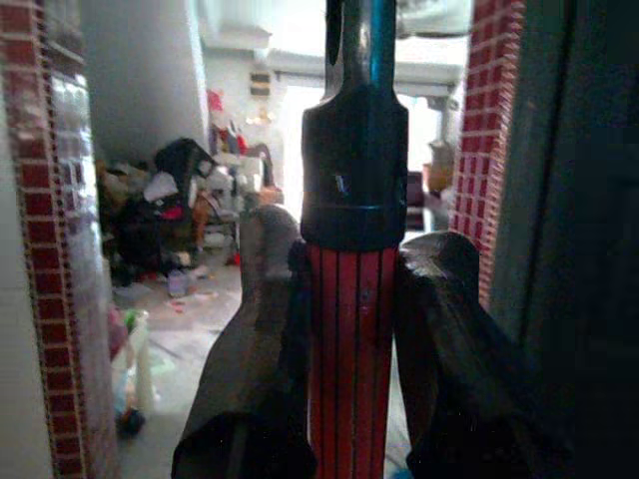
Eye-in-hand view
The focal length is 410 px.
How much distance separates the camera from the surface at (494,70), in cm? A rough figure will do.
Depth: 85 cm.
Would the surface at (28,193) be farther from the viewpoint than the surface at (103,355)?
No.
what depth is the surface at (27,120) at
In cm, please. A rough figure will do.
64 cm, roughly.
Can you tell how far the surface at (467,211) is from the camera, in cm? A rough figure will do.
The depth is 97 cm.
What's the z-distance of the surface at (14,237) from the camera, in cm? A rough figure will do.
68 cm.
Estimate the distance that separates the surface at (103,355) and the surface at (467,211). In cm, please. A rough figure will do.
I get 89 cm.
What's the camera depth reading for the surface at (109,385), in cm? A rough figure will do.
Its depth is about 94 cm.
